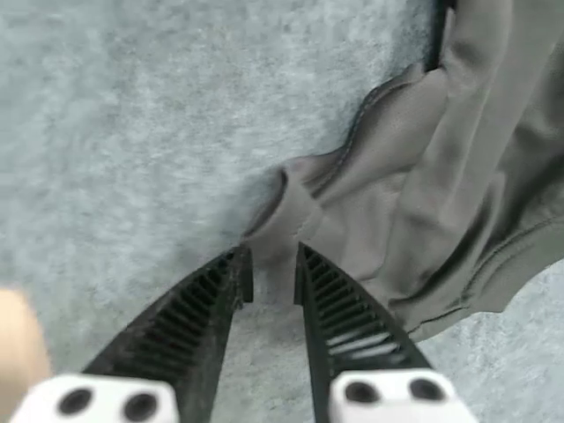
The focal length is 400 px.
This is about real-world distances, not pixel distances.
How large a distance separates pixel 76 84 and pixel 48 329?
0.08 m

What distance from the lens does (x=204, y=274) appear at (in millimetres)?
114

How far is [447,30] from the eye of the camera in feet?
0.54

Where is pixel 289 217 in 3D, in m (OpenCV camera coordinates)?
(0.005, 0.004, 0.151)

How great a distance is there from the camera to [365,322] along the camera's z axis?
0.10 m

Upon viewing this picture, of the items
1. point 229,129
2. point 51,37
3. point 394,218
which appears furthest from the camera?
point 394,218

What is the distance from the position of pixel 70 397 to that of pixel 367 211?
0.14 meters

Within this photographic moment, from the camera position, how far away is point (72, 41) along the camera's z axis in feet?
0.39

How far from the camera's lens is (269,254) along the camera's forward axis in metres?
0.16

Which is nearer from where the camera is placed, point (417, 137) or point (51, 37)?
point (51, 37)

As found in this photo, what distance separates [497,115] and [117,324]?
19.0cm

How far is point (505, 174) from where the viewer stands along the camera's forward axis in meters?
0.21

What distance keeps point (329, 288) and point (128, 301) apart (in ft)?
0.25

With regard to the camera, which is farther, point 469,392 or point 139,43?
point 469,392

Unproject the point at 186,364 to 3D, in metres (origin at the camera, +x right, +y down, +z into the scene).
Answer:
(-0.019, 0.034, 0.085)

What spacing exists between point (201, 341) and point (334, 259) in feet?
0.31

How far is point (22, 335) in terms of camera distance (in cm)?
13.3

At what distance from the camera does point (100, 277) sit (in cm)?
13.9

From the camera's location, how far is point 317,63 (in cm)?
15.5

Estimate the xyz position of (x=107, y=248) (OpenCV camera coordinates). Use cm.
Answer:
(-5.8, 1.5, 13.8)

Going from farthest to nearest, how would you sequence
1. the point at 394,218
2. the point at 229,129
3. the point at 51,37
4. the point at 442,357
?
the point at 442,357 → the point at 394,218 → the point at 229,129 → the point at 51,37

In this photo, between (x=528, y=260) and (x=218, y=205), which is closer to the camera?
(x=218, y=205)

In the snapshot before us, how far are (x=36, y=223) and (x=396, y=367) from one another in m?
0.11
